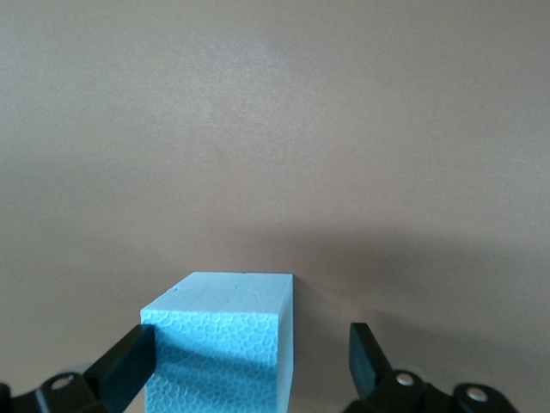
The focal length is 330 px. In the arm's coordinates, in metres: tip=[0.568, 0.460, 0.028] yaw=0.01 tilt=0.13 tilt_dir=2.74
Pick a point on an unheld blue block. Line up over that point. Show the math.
Unheld blue block: pixel (222, 324)
Going straight down, the gripper lands at: (255, 329)
Offset right in the image ≈ -0.009 m
Offset up in the image ≈ 0.014 m
Image right, in the arm's axes = (cos(yaw), sin(yaw)) = (cos(0.01), sin(0.01)) = (1.000, 0.010)
Image up, in the arm's axes = (-sin(yaw), cos(yaw)) = (-0.010, 1.000)
Move = offset right × image right + offset up × image up = -0.009 × (1.000, 0.010) + 0.014 × (-0.010, 1.000) = (-0.009, 0.014) m
New position = tip + move = (0.568, 0.460) + (-0.009, 0.014) = (0.559, 0.474) m
Distance to move = √((-0.009)² + 0.014²) = 0.017 m
Already lined up (within 0.02 m)? 0.017 < 0.02, so yes
